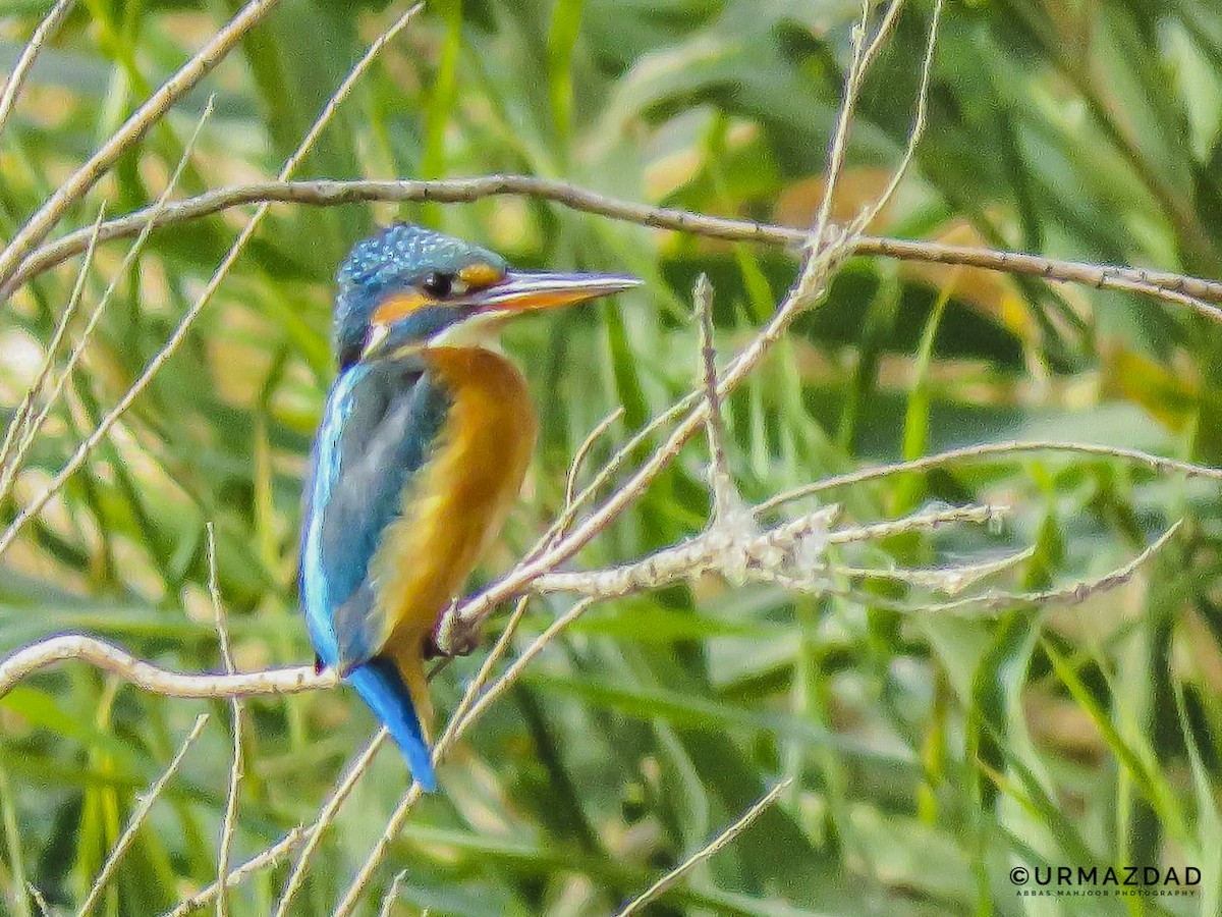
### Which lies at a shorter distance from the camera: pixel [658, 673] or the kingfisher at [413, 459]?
kingfisher at [413, 459]

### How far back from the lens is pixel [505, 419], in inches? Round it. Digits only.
26

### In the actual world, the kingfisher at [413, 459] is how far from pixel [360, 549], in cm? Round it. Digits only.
3

